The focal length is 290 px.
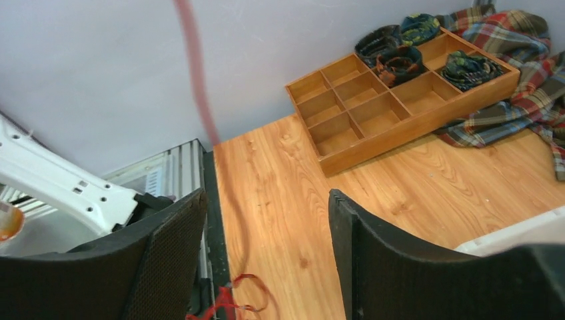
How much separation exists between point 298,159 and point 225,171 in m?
0.157

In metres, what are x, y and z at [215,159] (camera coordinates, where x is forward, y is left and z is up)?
(0.640, 0.143, -0.003)

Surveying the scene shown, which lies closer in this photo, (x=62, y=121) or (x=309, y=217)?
(x=309, y=217)

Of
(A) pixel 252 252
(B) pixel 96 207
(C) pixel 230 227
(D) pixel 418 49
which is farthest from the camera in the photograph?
(D) pixel 418 49

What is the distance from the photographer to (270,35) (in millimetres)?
586

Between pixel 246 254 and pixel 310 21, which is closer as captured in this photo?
pixel 246 254

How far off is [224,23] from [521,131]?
1.806ft

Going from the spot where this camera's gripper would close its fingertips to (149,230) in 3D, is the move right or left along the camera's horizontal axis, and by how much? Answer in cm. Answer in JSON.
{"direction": "left", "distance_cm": 3.5}

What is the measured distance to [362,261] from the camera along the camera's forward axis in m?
0.077

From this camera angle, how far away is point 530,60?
1.634 feet

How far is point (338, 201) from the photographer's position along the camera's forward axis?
0.399 ft

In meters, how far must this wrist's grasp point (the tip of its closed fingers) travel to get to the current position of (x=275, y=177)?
0.406

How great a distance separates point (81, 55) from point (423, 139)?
64.2 cm

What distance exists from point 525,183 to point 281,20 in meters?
0.497

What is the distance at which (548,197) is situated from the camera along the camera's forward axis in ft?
1.277

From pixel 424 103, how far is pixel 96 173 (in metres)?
0.759

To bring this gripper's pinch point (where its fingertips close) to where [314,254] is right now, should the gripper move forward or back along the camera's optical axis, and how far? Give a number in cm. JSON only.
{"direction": "forward", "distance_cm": 28.1}

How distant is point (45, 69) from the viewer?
20.58 inches

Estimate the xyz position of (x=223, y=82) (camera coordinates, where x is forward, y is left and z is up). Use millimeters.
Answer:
(628, 123, 167)

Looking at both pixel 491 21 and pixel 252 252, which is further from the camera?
pixel 491 21

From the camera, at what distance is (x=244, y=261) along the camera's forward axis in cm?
45.5

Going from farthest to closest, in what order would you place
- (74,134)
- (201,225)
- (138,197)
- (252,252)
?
(74,134) → (252,252) → (138,197) → (201,225)

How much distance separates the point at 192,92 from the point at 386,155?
422 millimetres

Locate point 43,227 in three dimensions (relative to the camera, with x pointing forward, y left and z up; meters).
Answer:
(0.648, 0.540, -0.157)

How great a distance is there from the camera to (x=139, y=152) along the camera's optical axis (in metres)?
0.696

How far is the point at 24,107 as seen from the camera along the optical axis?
55.7 cm

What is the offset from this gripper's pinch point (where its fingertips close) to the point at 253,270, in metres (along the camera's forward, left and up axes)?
(0.291, 0.034, -0.153)
